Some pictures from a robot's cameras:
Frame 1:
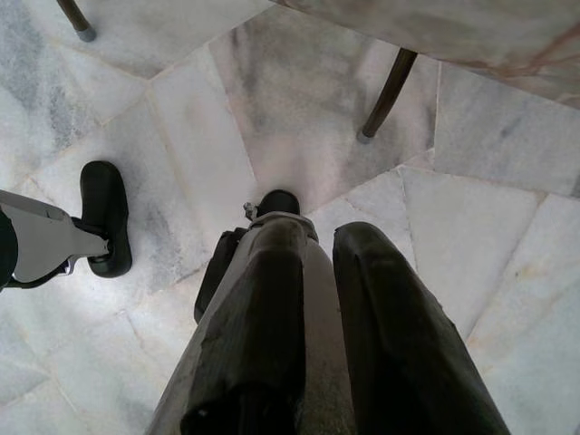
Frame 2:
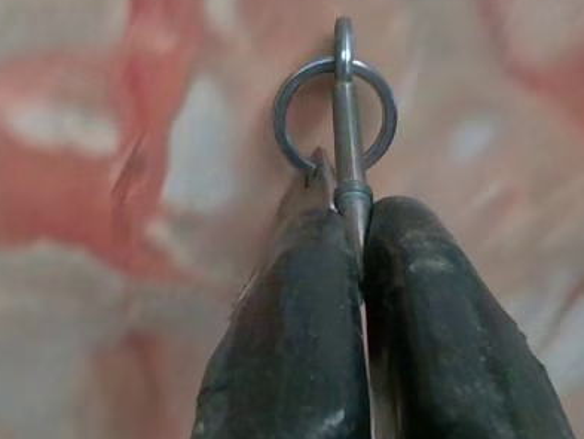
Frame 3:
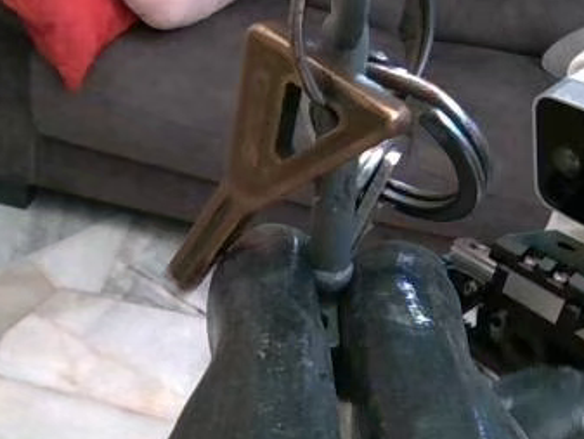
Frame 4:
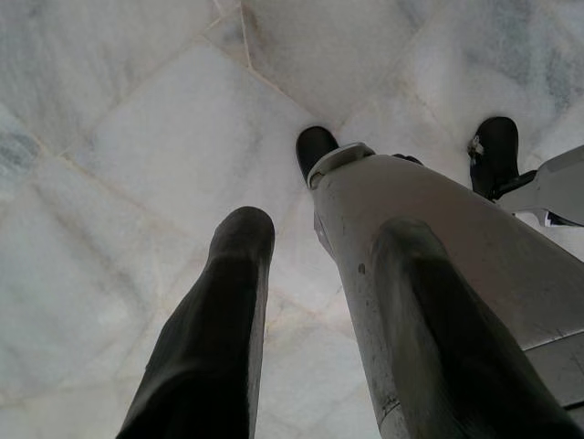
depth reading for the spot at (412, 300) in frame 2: 7 centimetres
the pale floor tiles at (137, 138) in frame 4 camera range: 59 centimetres
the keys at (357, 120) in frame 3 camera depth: 8 centimetres
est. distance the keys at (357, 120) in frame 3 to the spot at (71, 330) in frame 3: 128 centimetres
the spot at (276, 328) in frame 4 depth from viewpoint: 69 centimetres
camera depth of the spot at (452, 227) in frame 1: 62 centimetres
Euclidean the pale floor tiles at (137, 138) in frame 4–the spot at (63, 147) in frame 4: 12 centimetres
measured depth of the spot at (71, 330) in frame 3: 128 centimetres
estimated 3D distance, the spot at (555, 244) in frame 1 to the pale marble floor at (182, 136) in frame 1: 66 centimetres
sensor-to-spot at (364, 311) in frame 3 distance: 8 centimetres
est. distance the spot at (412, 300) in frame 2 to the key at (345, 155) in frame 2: 6 centimetres
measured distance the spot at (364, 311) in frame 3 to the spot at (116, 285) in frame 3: 136 centimetres
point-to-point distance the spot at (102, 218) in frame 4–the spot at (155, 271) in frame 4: 13 centimetres
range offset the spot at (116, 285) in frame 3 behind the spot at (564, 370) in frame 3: 121 centimetres
